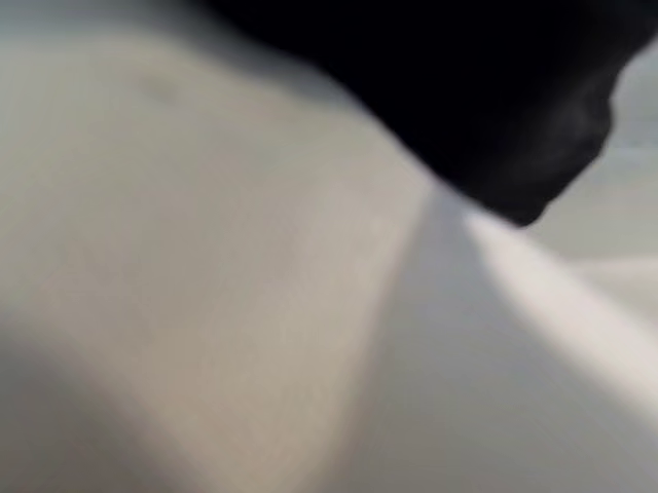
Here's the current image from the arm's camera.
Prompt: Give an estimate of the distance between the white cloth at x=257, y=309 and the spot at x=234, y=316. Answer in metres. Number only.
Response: 0.007

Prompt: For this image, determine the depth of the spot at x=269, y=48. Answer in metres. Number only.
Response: 0.128

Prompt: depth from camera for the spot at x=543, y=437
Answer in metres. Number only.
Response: 0.090

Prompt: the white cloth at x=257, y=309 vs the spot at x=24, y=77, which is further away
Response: spot at x=24, y=77

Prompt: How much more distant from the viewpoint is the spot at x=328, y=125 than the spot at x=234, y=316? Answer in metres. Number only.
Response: 0.071

